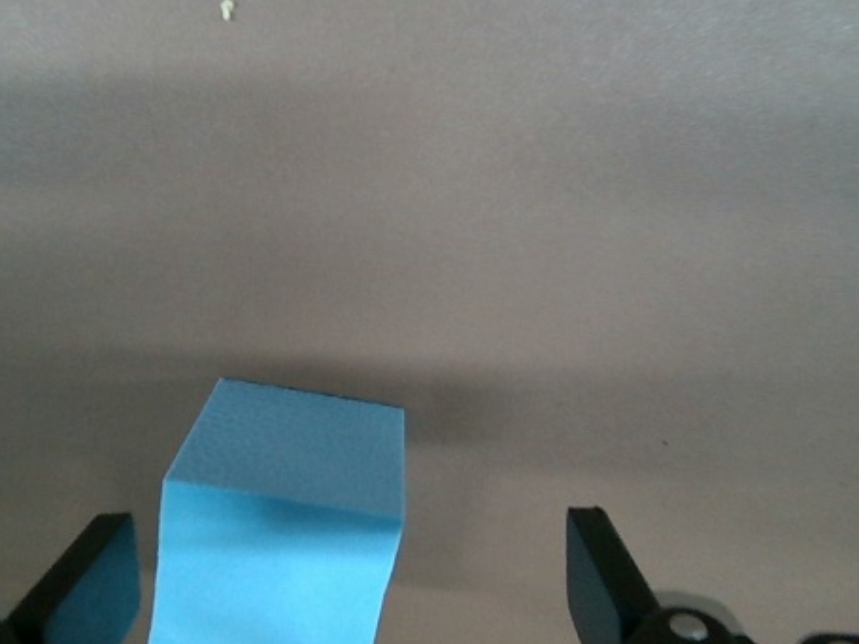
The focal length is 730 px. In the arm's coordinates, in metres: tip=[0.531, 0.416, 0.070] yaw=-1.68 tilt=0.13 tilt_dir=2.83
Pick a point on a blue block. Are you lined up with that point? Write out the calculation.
Blue block: pixel (280, 556)
Spot straight below the gripper: (357, 489)
Gap right in the picture ≈ -0.019 m
Gap up in the picture ≈ -0.012 m
Picture right, in the arm's axes = (cos(yaw), sin(yaw)) = (cos(-1.68), sin(-1.68)) = (-0.109, -0.994)
Picture up, in the arm's axes = (-sin(yaw), cos(yaw)) = (0.994, -0.109)
Move = gap right · picture right + gap up · picture up = -0.019 · (-0.109, -0.994) + (-0.012) · (0.994, -0.109) = (-0.010, 0.020) m
Goal = tip + move = (0.531, 0.416) + (-0.010, 0.020) = (0.521, 0.436) m
Distance to move = √((-0.010)² + 0.020²) = 0.022 m
Lined up (within 0.02 m)? 0.022 ≥ 0.02, so no
